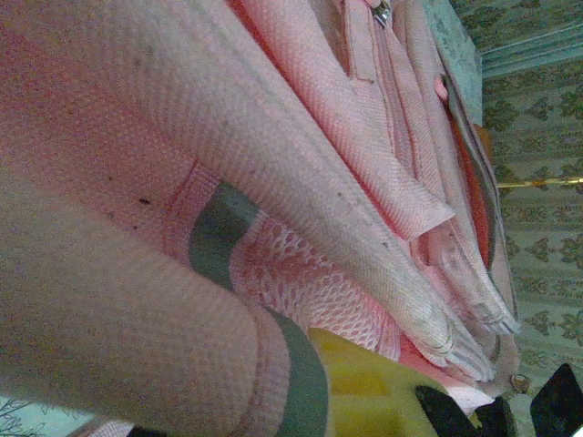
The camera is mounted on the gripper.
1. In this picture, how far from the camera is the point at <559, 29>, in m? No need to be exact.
0.66
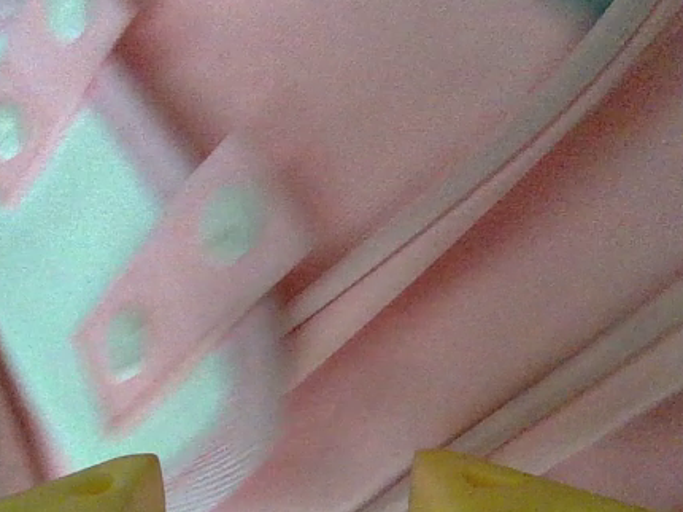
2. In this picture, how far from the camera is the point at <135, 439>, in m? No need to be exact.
0.14
